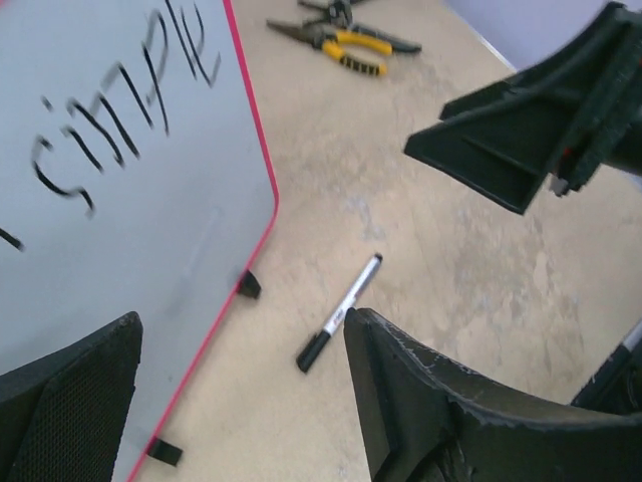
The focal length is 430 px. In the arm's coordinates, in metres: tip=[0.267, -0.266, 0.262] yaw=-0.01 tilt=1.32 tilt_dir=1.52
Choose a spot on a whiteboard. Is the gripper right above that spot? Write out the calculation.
Whiteboard: pixel (59, 186)
Going straight down, the gripper lands at: (221, 405)
Offset right in the image ≈ -0.083 m
Offset up in the image ≈ 0.062 m
Image right, in the arm's axes = (cos(yaw), sin(yaw)) = (cos(-0.01), sin(-0.01)) = (1.000, -0.010)
Image up, in the arm's axes = (-sin(yaw), cos(yaw)) = (0.010, 1.000)
Move = offset right * image right + offset up * image up = -0.083 * (1.000, -0.010) + 0.062 * (0.010, 1.000) = (-0.082, 0.063) m
Goal = tip + move = (0.267, -0.266) + (-0.082, 0.063) = (0.185, -0.203) m
Distance to move = sqrt((-0.082)^2 + 0.063^2) = 0.103 m
Lined up (within 0.02 m)? 0.103 >= 0.02, so no
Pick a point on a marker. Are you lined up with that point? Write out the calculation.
Marker: pixel (307, 356)
Going straight down, the gripper lands at: (221, 405)
Offset right in the image ≈ 0.074 m
Offset up in the image ≈ 0.041 m
Image right, in the arm's axes = (cos(yaw), sin(yaw)) = (cos(-0.01), sin(-0.01)) = (1.000, -0.010)
Image up, in the arm's axes = (-sin(yaw), cos(yaw)) = (0.010, 1.000)
Move = offset right * image right + offset up * image up = 0.074 * (1.000, -0.010) + 0.041 * (0.010, 1.000) = (0.074, 0.040) m
Goal = tip + move = (0.267, -0.266) + (0.074, 0.040) = (0.341, -0.226) m
Distance to move = sqrt(0.074^2 + 0.040^2) = 0.084 m
Lined up (within 0.02 m)? 0.084 >= 0.02, so no
